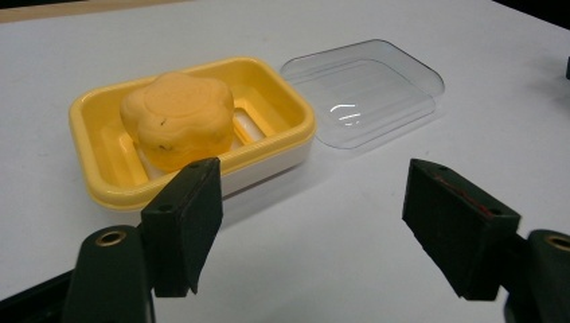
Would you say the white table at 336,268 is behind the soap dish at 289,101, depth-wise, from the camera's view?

Nope.

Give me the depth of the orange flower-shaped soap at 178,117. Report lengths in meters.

0.154

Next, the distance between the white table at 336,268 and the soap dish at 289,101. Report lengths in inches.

4.2

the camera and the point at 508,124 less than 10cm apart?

Nope.

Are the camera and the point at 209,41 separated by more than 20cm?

Yep.

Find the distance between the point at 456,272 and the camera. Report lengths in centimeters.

7.4

